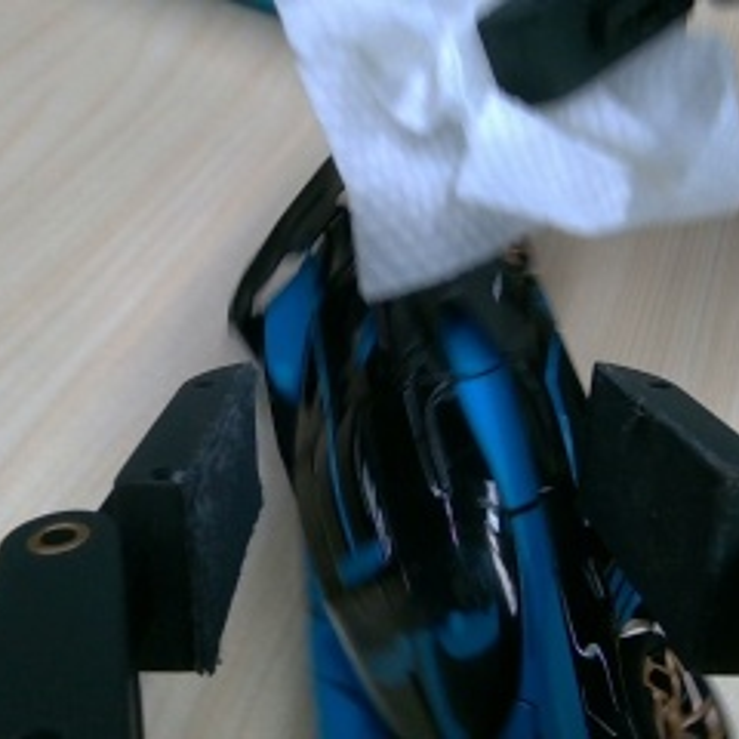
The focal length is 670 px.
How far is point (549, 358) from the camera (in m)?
0.113
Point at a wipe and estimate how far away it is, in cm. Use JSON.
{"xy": [475, 167], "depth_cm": 11.2}
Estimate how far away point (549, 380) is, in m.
0.110
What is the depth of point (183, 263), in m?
0.200
